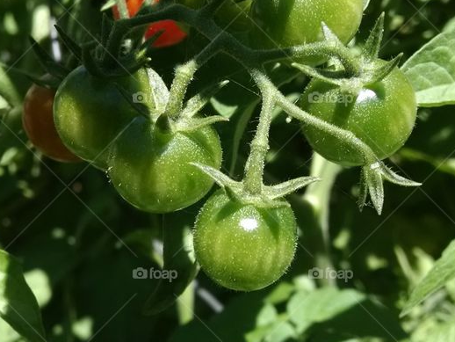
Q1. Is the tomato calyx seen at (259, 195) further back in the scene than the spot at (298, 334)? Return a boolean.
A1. False

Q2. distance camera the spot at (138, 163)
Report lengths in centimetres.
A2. 26.2 cm

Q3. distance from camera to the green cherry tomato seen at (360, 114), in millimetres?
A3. 265 mm

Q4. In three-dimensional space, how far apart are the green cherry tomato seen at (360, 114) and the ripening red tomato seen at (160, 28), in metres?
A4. 0.073 m

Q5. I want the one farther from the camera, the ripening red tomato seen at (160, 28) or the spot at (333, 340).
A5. The spot at (333, 340)

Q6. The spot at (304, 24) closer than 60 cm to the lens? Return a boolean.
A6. True

